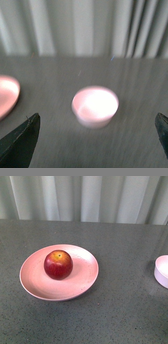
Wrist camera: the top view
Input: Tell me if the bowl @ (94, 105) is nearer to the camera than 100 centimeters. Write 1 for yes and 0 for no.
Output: 1
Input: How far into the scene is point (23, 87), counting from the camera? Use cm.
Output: 49.2 centimeters.
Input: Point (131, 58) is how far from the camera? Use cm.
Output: 68.9 centimeters.
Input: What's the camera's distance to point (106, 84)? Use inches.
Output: 20.1 inches.
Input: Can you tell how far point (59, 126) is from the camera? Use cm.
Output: 36.0 centimeters.
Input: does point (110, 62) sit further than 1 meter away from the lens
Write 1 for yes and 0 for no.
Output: 0
